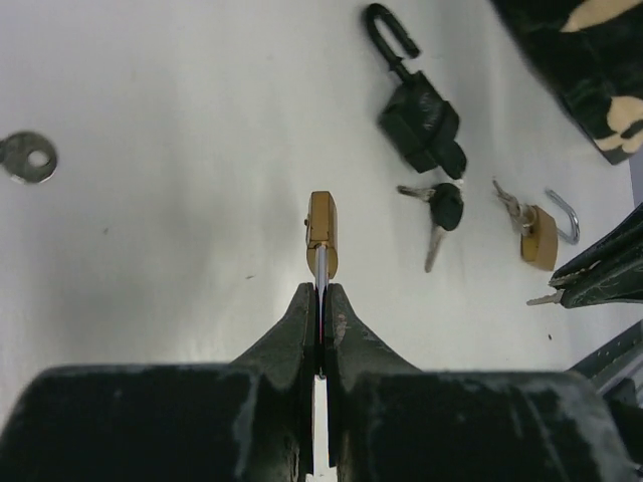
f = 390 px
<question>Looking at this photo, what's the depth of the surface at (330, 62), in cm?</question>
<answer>It's roughly 24.4 centimeters from the lens.</answer>
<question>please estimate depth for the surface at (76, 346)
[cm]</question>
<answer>15.1 centimeters, roughly.</answer>
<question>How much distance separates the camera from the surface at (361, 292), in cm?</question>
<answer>I'd say 24.5 centimeters.</answer>
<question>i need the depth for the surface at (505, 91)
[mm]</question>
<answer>Roughly 387 millimeters from the viewpoint.</answer>
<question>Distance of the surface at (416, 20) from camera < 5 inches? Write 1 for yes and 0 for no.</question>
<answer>0</answer>
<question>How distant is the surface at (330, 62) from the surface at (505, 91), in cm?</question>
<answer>Somewhere around 23.0 centimeters.</answer>
